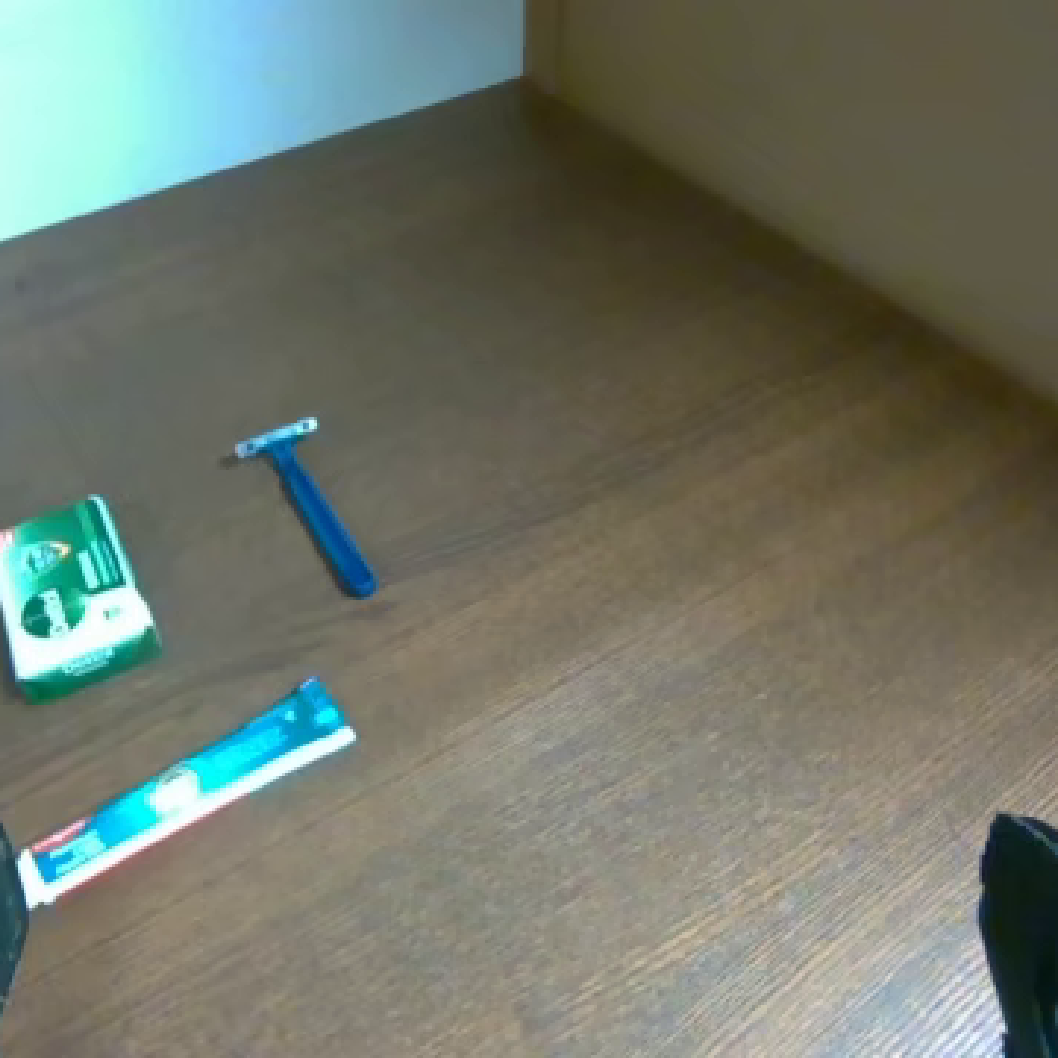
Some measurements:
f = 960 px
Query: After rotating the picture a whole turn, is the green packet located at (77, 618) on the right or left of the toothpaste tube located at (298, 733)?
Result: left
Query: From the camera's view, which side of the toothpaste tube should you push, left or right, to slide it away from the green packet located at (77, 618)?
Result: left
